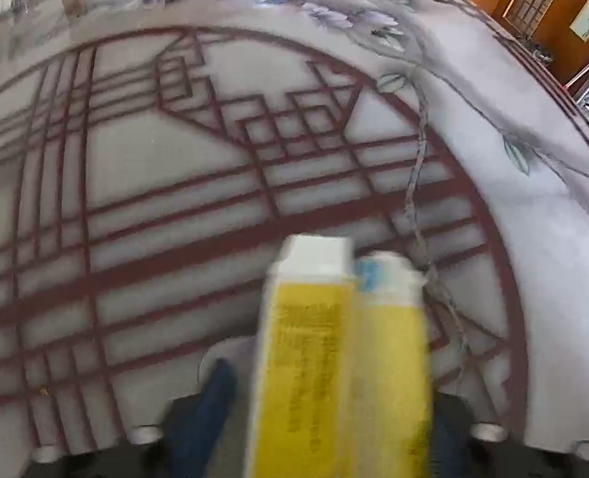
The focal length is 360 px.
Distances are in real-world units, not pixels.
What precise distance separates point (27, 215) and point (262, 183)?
0.411 feet

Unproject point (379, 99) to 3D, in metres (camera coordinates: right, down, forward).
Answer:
(0.051, -0.088, 0.205)

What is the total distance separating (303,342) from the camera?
0.096 meters

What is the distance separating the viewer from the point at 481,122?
0.210 meters

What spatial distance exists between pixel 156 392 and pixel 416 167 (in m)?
0.164

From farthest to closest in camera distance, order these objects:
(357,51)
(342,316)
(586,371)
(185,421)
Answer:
1. (357,51)
2. (586,371)
3. (342,316)
4. (185,421)

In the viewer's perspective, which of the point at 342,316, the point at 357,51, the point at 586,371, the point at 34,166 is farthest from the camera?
the point at 357,51

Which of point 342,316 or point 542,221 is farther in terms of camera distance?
point 542,221

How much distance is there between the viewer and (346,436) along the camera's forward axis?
0.080 m

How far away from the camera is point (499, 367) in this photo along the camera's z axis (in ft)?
0.436

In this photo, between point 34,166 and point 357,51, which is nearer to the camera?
point 34,166

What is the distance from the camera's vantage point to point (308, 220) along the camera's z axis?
15.8 centimetres

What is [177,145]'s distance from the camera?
0.563 feet

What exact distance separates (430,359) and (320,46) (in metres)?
0.215

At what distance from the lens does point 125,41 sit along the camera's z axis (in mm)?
220

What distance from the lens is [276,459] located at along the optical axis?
77 millimetres

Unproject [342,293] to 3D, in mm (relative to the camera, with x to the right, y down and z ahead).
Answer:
(14, 16, 104)

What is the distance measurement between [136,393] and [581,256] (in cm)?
25.2

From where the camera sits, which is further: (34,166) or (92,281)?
(34,166)

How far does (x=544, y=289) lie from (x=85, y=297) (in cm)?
22.4

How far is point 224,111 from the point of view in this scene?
18.6cm

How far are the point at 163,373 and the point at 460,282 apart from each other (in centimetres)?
13.4

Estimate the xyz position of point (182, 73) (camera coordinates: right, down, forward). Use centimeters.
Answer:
(-7.1, -10.6, 20.1)
